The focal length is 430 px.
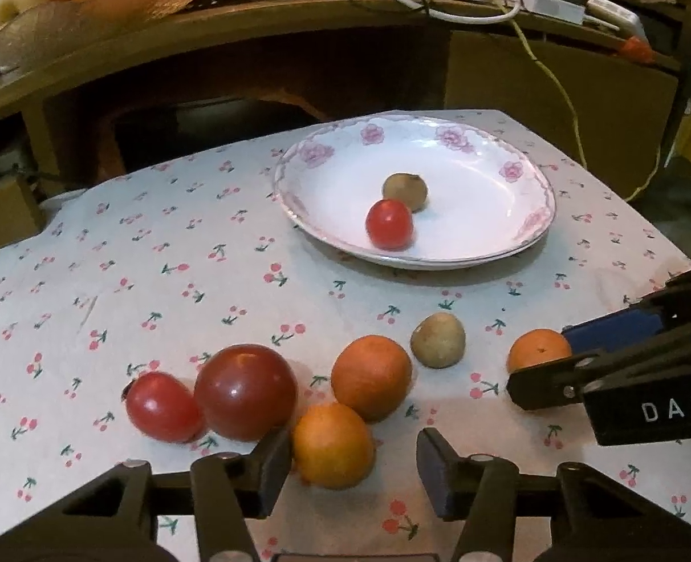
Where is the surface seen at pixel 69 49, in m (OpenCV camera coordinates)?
(-0.219, -0.196, 0.251)

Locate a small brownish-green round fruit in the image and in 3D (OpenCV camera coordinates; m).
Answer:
(438,340), at (0.042, 0.026, 0.187)

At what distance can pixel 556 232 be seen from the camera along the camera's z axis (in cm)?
27.4

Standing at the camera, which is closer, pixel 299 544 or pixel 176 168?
pixel 299 544

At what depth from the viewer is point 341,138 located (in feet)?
1.044

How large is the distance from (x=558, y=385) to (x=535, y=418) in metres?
0.032

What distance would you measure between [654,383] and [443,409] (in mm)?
106

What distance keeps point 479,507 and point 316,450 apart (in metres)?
0.081

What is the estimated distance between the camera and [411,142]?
330mm

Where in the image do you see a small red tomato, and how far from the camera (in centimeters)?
(162,407), 15.8 centimeters

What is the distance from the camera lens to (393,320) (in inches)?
8.63

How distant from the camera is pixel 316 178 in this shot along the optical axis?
294 millimetres

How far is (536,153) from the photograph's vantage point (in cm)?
36.2

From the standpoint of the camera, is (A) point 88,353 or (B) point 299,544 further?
(A) point 88,353

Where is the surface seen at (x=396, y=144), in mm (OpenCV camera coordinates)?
(40, -111, 330)

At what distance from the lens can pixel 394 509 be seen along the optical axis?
0.484ft

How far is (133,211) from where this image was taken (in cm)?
30.6

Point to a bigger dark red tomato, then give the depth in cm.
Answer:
(246, 391), 15.3 cm

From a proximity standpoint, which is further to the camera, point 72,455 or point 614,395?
point 72,455

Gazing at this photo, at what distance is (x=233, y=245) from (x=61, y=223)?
0.175 m
